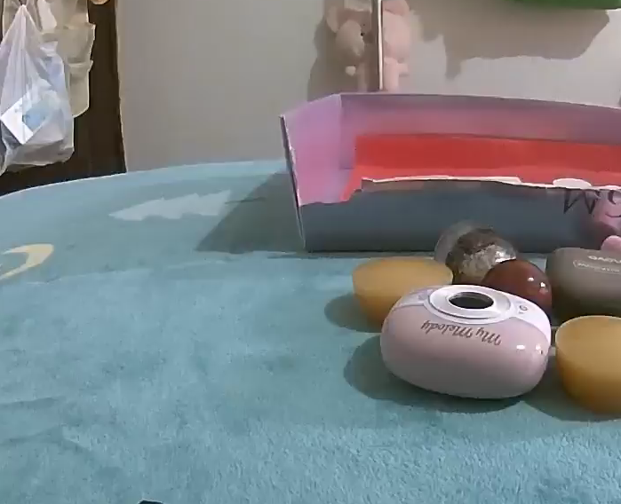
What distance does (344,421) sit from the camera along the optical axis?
146mm

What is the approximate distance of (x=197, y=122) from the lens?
1416 millimetres

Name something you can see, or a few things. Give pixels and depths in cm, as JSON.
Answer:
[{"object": "shallow pink-purple box", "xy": [553, 215], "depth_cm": 24.5}, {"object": "teal blanket", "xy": [55, 428], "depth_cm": 15.2}]

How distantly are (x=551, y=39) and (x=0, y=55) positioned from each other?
1.224 m

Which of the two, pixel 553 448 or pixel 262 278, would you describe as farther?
pixel 262 278

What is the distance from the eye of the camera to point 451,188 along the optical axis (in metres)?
0.244

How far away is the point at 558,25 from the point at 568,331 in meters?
1.334

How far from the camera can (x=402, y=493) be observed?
0.117 m

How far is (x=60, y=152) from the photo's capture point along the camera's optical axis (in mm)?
977

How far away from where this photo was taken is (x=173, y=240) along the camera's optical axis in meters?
0.321

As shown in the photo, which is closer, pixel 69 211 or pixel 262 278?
pixel 262 278

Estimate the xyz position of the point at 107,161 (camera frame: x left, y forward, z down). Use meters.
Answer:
(0.531, 1.360, -0.249)

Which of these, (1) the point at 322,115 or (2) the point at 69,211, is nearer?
(1) the point at 322,115

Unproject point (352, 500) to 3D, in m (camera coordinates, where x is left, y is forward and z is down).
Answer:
(-0.009, 0.117, 0.057)

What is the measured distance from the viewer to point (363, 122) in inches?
18.20

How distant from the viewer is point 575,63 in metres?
1.237

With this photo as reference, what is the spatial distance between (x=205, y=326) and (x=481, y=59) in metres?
1.267

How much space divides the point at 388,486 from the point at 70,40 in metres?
1.215
